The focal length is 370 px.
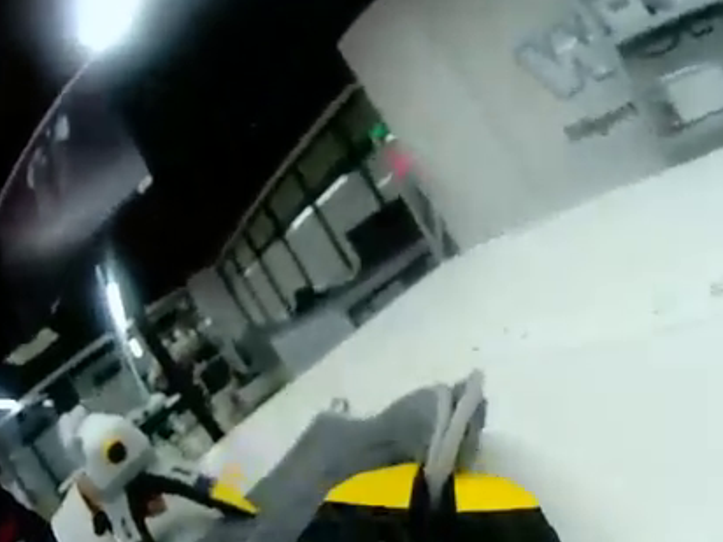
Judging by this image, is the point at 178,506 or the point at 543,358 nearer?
the point at 543,358

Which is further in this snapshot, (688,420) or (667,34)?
(667,34)

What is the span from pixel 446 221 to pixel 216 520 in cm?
263.9

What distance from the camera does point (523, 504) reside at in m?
0.07

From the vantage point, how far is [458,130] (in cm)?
242.0

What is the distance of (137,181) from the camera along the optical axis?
1.676 feet

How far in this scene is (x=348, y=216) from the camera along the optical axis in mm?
4256

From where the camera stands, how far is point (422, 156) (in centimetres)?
264.6

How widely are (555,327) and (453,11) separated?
8.710 feet

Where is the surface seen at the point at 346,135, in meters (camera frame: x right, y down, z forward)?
(-0.194, -1.451, 3.835)

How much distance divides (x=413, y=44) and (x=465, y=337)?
2.60 metres

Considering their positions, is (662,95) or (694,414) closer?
(694,414)

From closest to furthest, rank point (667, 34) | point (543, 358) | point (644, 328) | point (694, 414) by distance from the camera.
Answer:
point (694, 414), point (644, 328), point (543, 358), point (667, 34)

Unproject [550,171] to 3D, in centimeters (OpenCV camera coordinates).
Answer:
(122.8, -69.1, 219.1)

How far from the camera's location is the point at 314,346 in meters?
2.42

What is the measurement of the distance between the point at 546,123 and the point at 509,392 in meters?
2.38

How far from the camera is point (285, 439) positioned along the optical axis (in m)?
0.43

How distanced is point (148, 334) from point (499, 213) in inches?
92.87

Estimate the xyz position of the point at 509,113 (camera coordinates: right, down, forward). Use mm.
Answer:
(949, -1079, 2193)

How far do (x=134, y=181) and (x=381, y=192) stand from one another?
3449 millimetres

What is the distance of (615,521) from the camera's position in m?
0.10

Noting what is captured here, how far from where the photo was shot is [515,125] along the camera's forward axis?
220.6 centimetres

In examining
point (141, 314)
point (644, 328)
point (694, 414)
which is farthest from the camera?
point (141, 314)
